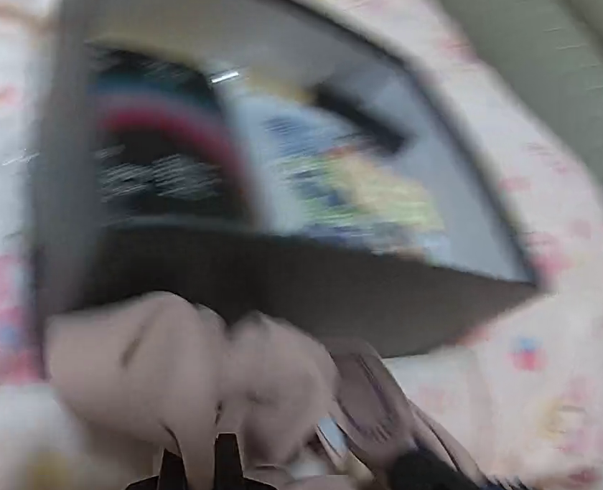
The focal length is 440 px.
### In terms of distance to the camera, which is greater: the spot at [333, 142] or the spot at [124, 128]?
the spot at [333, 142]

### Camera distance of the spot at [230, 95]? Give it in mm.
roughly 273mm

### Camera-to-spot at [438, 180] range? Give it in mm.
roughly 353mm

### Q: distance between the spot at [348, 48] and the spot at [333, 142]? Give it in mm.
roughly 87mm

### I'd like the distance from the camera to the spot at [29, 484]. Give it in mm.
roughly 113mm

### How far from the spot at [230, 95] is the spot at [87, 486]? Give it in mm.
roughly 237mm

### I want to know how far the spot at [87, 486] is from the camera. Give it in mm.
roughly 124mm

